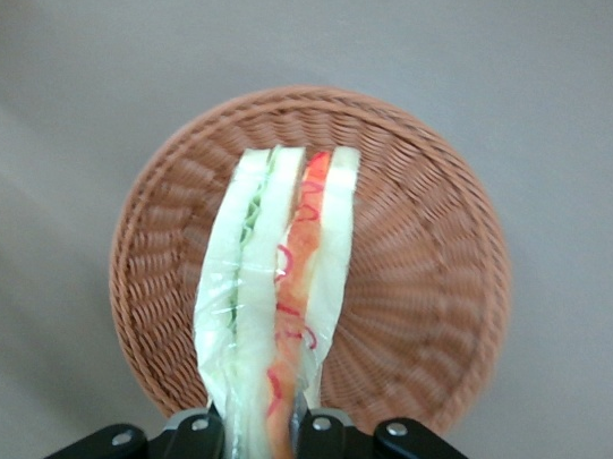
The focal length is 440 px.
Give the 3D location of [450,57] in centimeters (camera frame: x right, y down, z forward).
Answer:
(11.0, -13.1, 34.3)

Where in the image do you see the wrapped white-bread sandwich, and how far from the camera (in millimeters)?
[274,321], 138 millimeters

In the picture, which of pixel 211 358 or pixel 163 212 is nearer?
pixel 211 358

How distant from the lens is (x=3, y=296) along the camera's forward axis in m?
0.412

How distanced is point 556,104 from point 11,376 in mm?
541

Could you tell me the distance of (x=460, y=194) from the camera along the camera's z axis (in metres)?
0.298

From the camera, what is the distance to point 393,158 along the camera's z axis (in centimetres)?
32.3

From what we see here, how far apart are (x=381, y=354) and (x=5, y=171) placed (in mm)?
377

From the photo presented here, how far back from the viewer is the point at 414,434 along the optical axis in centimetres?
10.7

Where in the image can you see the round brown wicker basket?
(418, 277)

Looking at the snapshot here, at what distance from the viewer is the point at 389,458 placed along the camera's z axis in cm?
10.4

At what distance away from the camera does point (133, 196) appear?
32.3 cm

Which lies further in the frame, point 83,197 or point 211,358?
point 83,197

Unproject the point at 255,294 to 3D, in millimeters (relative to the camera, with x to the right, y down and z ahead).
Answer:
(-17, 21, 142)

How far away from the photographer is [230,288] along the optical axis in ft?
0.475

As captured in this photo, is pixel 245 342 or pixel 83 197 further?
pixel 83 197

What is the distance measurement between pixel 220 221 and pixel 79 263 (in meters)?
0.301

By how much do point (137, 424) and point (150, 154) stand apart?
253mm

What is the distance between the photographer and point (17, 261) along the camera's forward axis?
0.407 meters
